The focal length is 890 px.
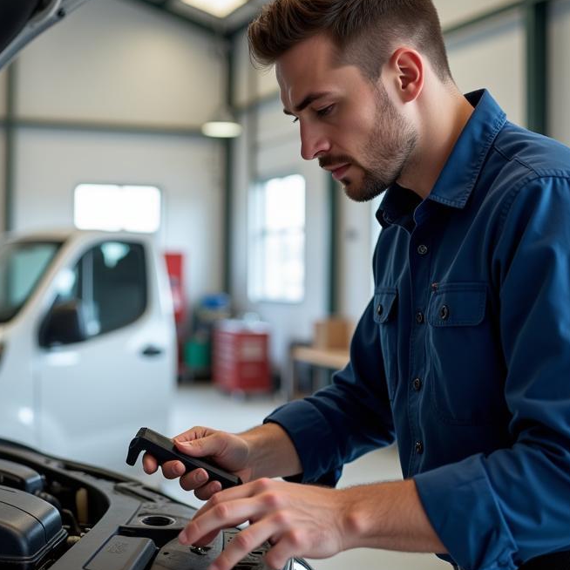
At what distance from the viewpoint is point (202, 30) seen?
456 inches

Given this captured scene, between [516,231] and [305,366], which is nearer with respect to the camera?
[516,231]

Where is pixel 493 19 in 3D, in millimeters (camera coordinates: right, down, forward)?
(1604, -2047, 7009)

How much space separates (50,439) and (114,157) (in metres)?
7.58

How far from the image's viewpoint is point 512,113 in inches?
265

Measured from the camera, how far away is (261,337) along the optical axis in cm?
984

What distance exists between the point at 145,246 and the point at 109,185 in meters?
6.74

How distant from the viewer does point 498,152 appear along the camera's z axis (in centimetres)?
137

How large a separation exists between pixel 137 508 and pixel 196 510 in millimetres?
154

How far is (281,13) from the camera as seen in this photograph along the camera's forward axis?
4.45 ft

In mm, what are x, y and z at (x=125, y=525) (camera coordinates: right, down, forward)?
(-273, 413, 1499)

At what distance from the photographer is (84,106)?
1091 centimetres

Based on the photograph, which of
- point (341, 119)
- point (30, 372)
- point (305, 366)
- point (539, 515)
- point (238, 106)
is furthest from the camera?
point (238, 106)

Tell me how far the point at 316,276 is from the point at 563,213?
841 centimetres

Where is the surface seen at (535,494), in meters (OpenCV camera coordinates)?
(0.29, 0.25, 1.06)

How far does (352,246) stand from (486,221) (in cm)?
765

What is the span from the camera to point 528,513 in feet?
3.49

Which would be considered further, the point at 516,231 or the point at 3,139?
the point at 3,139

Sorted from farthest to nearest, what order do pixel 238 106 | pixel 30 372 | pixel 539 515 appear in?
pixel 238 106
pixel 30 372
pixel 539 515

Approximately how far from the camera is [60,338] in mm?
3968

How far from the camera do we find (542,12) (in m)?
6.51

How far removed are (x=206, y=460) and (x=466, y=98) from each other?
0.75 metres

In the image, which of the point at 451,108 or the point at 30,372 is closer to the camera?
the point at 451,108
